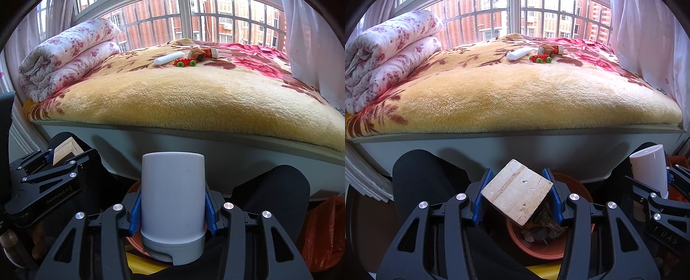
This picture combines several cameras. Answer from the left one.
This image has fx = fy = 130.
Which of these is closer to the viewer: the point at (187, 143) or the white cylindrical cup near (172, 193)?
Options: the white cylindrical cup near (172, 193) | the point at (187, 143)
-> the white cylindrical cup near (172, 193)
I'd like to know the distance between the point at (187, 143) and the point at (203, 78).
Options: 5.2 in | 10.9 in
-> 5.2 in
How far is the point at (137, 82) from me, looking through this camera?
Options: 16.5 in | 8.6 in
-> 8.6 in
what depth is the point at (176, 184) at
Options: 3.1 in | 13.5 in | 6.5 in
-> 3.1 in
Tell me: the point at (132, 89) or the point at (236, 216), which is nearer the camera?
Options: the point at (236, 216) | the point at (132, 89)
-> the point at (236, 216)
